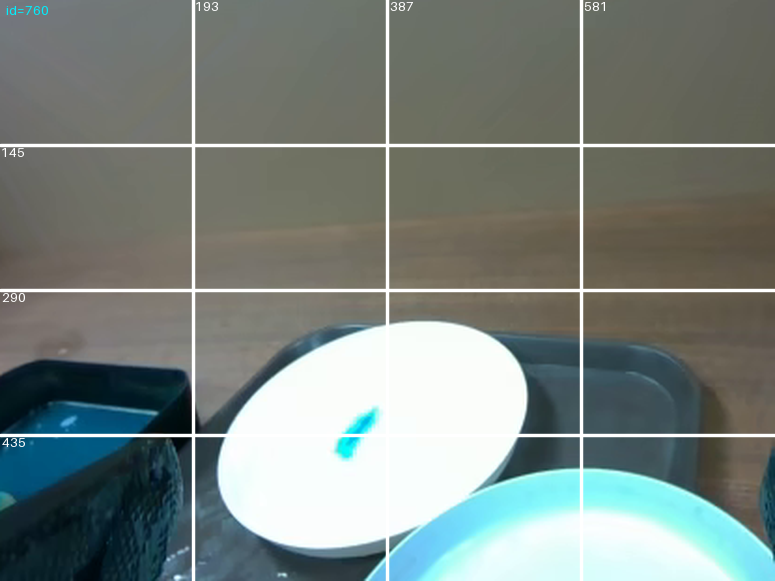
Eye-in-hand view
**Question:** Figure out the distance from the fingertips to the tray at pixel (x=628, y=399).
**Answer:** about 289 mm

